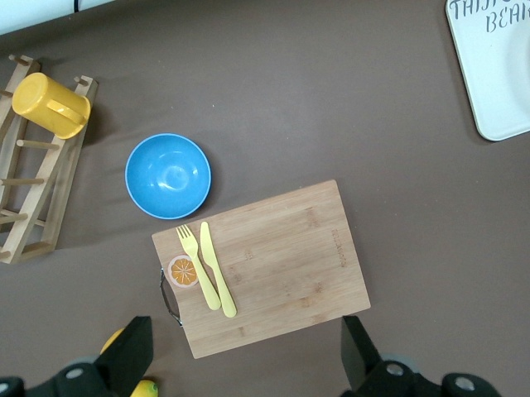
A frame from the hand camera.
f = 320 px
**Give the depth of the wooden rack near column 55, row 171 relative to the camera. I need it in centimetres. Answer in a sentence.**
The estimated depth of the wooden rack near column 55, row 171 from the camera is 50 cm.

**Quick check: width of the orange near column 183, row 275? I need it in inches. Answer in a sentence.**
The real width of the orange near column 183, row 275 is roughly 2 in.

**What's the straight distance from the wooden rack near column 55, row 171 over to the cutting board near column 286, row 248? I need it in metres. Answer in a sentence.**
distance from the wooden rack near column 55, row 171 to the cutting board near column 286, row 248 is roughly 0.39 m

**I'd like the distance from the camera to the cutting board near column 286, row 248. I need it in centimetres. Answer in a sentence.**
The depth of the cutting board near column 286, row 248 is 55 cm.

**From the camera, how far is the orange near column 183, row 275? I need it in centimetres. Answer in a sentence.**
From the viewpoint of this photo, the orange near column 183, row 275 is 55 cm away.

